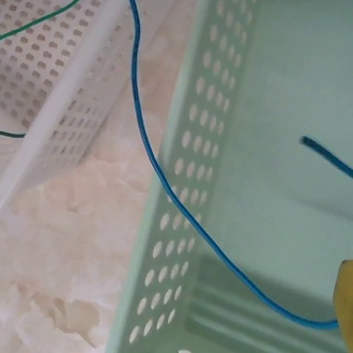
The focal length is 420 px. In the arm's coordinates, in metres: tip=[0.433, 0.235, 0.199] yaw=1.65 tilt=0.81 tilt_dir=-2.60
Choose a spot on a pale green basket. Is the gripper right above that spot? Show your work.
Pale green basket: at (171, 290)
Where the gripper would land: (278, 248)
Error right in the image ≈ -0.060 m
Error up in the image ≈ -0.023 m
Image right, in the arm's axes = (cos(yaw), sin(yaw)) = (cos(1.65), sin(1.65)) = (-0.079, 0.997)
Image up, in the arm's axes = (-sin(yaw), cos(yaw)) = (-0.997, -0.079)
Move = error right × image right + error up × image up = -0.060 × (-0.079, 0.997) + (-0.023) × (-0.997, -0.079) = (0.028, -0.058) m
New position = tip + move = (0.433, 0.235) + (0.028, -0.058) = (0.461, 0.177) m
Distance to move = √(0.028² + (-0.058)²) = 0.064 m
Lined up (within 0.02 m)? 0.064 ≥ 0.02, so no
